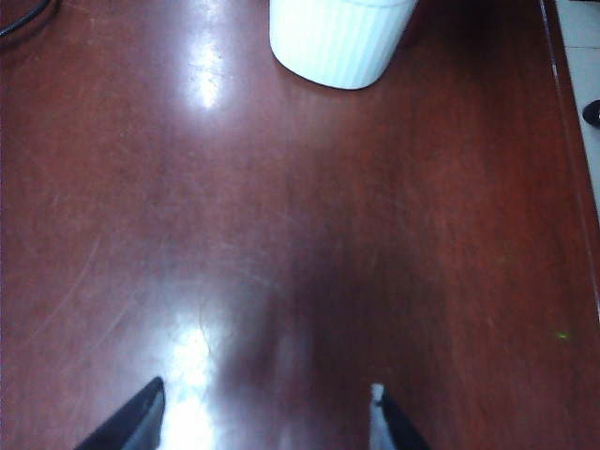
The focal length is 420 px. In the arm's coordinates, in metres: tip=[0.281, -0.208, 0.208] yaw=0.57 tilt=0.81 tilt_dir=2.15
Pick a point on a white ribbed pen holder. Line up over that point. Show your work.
White ribbed pen holder: pixel (336, 42)
Where the gripper would land: (290, 375)
Gap right in the picture ≈ 0.021 m
Gap up in the picture ≈ 0.185 m
Picture right, in the arm's axes = (cos(yaw), sin(yaw)) = (cos(0.57), sin(0.57)) = (0.842, 0.540)
Picture up, in the arm's axes = (-sin(yaw), cos(yaw)) = (-0.540, 0.842)
Move = gap right × picture right + gap up × picture up = 0.021 × (0.842, 0.540) + 0.185 × (-0.540, 0.842) = (-0.082, 0.167) m
Goal = tip + move = (0.281, -0.208) + (-0.082, 0.167) = (0.199, -0.041) m
Distance to move = √((-0.082)² + 0.167²) = 0.186 m
Lined up to begin with (within 0.02 m)? 0.186 ≥ 0.02, so no
